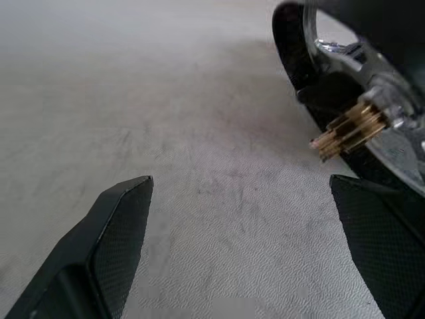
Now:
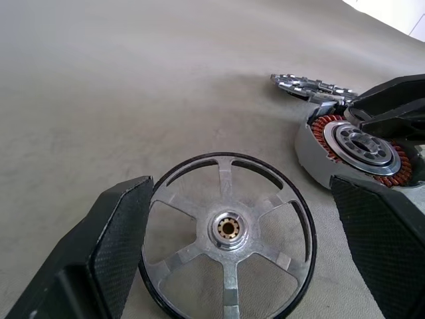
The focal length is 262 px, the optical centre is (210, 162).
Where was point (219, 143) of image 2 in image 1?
[234, 110]
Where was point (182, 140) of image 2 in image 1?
[191, 106]
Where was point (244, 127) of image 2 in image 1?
[263, 95]
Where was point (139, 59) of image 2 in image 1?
[148, 24]
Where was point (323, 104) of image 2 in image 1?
moved
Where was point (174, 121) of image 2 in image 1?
[183, 86]
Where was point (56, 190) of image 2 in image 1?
[44, 155]
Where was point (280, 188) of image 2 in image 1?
moved
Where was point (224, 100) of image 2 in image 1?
[241, 66]
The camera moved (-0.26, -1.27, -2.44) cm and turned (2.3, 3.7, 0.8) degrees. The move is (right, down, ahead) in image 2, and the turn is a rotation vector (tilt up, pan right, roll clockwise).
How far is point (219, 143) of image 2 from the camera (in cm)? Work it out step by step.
In image 1: (234, 110)
Lens distortion: small
With the camera's turn undone = (234, 110) rotated by (-2.3, -3.7, -0.8) degrees = (216, 121)
Parallax in y = 121 - 143 = -22 px
Pixels from centre = 121 - 162 = -41 px
Depth = (focal length * move down - pixels from centre * move ahead) / parallax = (262 * (-1.27) - (-41) * (-2.44)) / (-22) = (-332.74 - 100.04) / (-22) = -432.78 / (-22) = 19.7 cm
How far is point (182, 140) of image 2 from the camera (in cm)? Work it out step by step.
In image 1: (191, 106)
Lens distortion: small
With the camera's turn undone = (191, 106) rotated by (-2.3, -3.7, -0.8) degrees = (173, 117)
Parallax in y = 117 - 140 = -23 px
Pixels from centre = 117 - 162 = -45 px
Depth = (focal length * move down - pixels from centre * move ahead) / parallax = (262 * (-1.27) - (-45) * (-2.44)) / (-23) = (-332.74 - 109.8) / (-23) = -442.54 / (-23) = 19.2 cm
